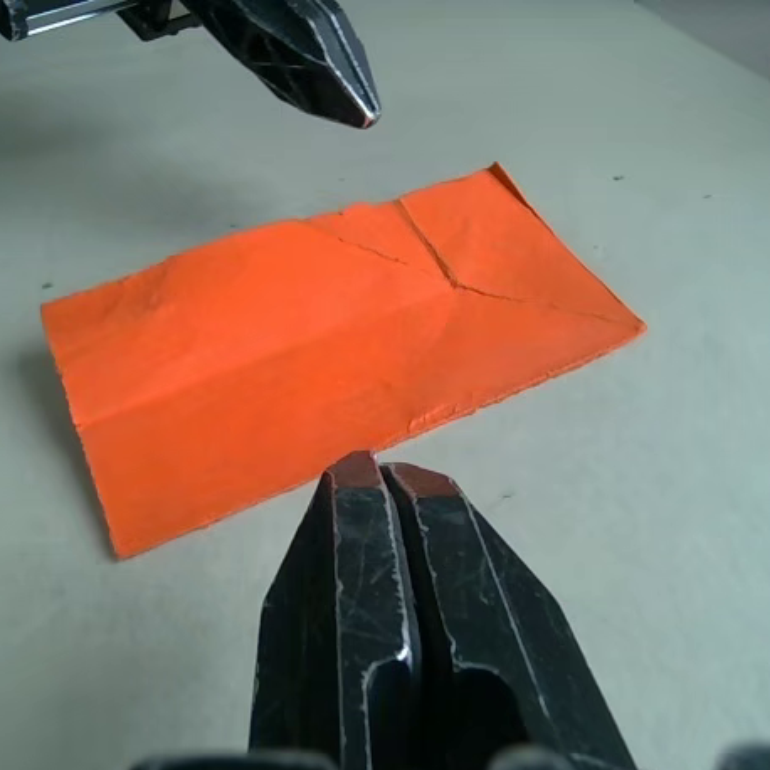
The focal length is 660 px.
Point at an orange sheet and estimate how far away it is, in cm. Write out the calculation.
Pixel: (288, 345)
Edge pixels: (79, 433), (558, 241)
Apparent size = sqrt((558 - 79)^2 + (433 - 241)^2) = 516 px
Real size ≈ 14.7 cm
Depth = focal length * real size / apparent size = 660 * 14.7 / 516 = 18.8 cm
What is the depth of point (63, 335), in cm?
17.0
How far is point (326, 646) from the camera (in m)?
0.060
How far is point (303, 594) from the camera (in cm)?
6.8
